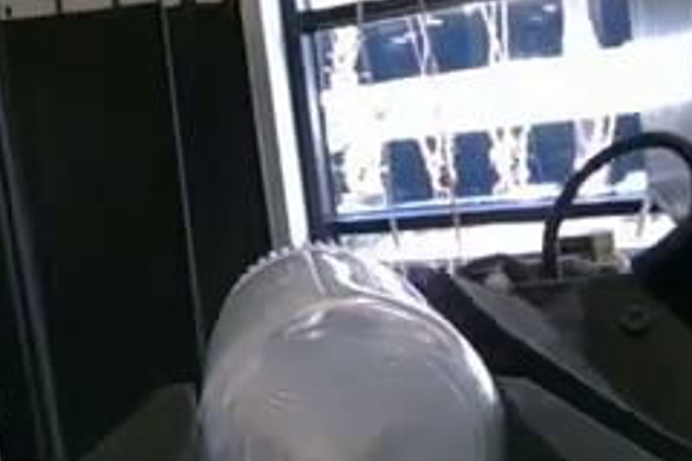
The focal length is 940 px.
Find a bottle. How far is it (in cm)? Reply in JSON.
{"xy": [347, 407], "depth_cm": 9.4}
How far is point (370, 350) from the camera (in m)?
0.094
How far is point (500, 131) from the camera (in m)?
3.393
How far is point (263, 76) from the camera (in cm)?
337.8
